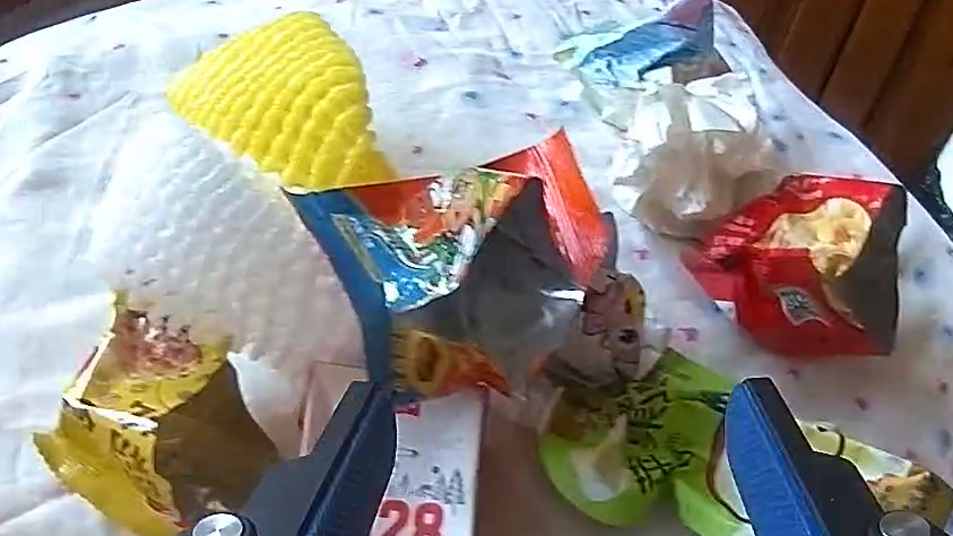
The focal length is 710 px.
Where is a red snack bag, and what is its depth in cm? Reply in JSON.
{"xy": [800, 268], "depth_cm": 22.4}
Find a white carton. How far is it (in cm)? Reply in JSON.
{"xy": [405, 528], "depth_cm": 16.8}
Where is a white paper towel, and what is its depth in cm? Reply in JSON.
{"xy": [201, 223], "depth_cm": 16.4}
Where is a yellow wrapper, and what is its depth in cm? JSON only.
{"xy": [133, 426], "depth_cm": 14.4}
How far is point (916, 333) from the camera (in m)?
0.284
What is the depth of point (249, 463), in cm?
17.4
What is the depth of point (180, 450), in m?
0.152
